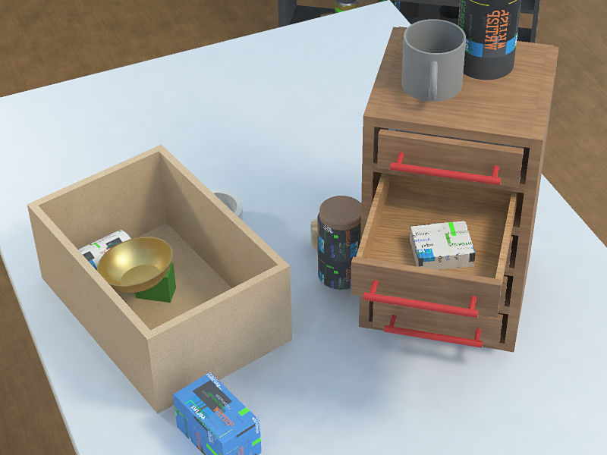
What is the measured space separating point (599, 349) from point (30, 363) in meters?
1.515

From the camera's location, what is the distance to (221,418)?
1.979m

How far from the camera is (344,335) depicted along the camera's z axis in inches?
86.84

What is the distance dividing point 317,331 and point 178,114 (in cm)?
65.2

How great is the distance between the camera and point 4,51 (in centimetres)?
413.3

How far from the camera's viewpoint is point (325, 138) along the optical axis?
8.503ft

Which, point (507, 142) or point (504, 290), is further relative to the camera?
point (504, 290)

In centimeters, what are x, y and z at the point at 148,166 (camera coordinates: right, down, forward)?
(-26.7, -10.5, 230.5)

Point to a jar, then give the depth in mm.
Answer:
[338,240], 2200 mm

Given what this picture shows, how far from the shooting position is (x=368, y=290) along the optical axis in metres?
1.879

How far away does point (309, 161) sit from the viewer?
2.540 metres

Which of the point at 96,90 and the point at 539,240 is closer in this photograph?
the point at 539,240

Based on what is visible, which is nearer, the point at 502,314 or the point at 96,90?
the point at 502,314

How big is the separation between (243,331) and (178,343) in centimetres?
12.7

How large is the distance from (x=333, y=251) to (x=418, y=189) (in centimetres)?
23.7

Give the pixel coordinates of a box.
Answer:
[442, 246]

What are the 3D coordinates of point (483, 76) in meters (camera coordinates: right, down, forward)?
(0.267, -0.224, 1.980)

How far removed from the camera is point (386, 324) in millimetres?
2184

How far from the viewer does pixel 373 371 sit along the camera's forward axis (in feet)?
7.045
